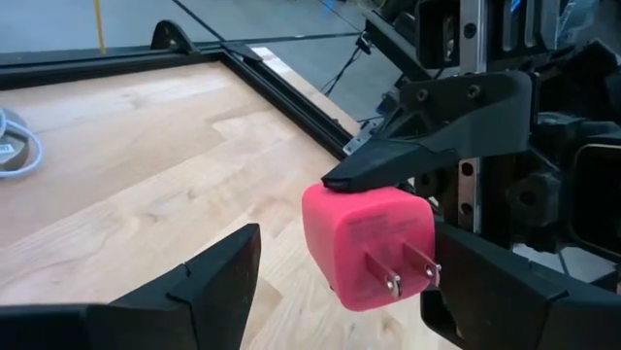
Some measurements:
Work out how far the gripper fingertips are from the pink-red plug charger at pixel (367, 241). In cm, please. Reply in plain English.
Right now, the pink-red plug charger at pixel (367, 241) is 1.5 centimetres from the gripper tips.
